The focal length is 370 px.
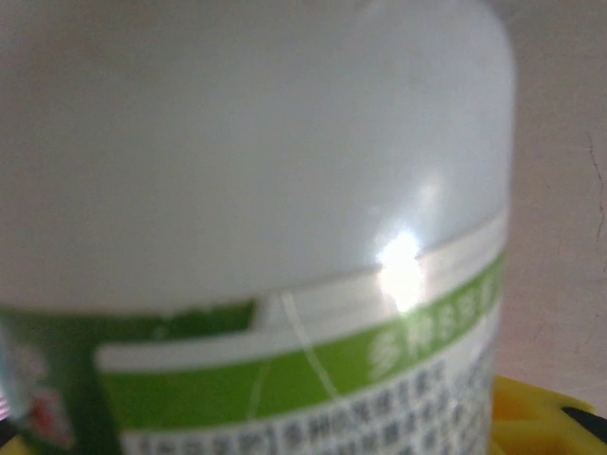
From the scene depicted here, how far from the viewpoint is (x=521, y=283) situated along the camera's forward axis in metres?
0.149

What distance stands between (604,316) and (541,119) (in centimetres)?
10.3

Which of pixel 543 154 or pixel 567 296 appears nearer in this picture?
pixel 543 154

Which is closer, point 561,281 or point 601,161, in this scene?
point 601,161

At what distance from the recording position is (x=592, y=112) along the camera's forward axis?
3.26 inches

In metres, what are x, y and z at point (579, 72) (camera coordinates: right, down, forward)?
(0.059, -0.033, 0.077)

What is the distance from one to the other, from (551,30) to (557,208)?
0.056 meters

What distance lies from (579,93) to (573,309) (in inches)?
4.17

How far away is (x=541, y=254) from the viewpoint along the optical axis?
0.425ft

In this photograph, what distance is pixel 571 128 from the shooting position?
8.8cm

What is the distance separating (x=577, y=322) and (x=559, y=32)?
13.3 centimetres

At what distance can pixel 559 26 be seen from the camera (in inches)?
2.83

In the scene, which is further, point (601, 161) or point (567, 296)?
point (567, 296)

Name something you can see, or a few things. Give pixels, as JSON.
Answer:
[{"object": "whitish bottle", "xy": [285, 142]}]

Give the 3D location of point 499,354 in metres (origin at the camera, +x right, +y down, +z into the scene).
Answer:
(0.119, 0.075, 0.219)

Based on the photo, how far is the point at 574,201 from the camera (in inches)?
4.14

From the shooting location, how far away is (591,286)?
0.133 meters

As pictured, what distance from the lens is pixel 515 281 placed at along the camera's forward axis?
14.9 cm
